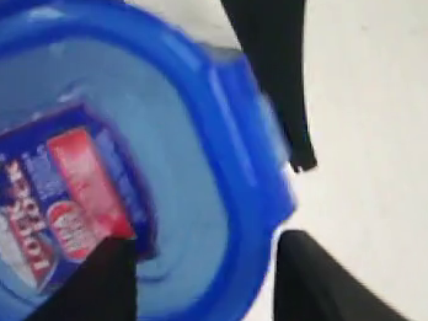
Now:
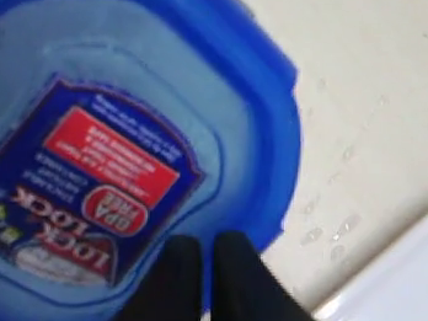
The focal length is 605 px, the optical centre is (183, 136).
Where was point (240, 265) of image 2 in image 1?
on the gripper
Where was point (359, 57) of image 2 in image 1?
out of view
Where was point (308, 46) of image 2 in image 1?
[386, 183]
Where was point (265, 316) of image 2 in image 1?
on the gripper
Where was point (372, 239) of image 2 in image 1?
out of view
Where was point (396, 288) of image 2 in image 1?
out of view
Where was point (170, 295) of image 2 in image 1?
on the gripper
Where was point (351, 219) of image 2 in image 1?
out of view
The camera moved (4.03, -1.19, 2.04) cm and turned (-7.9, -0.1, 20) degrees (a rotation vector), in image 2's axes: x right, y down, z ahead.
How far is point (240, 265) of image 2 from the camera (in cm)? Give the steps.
In image 1: it moves with the camera, so can't triangulate
Depth by eye ≈ 9.9 cm
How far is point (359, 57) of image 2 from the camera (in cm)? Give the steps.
In image 1: out of view, so can't triangulate
Depth by eye ≈ 30.1 cm
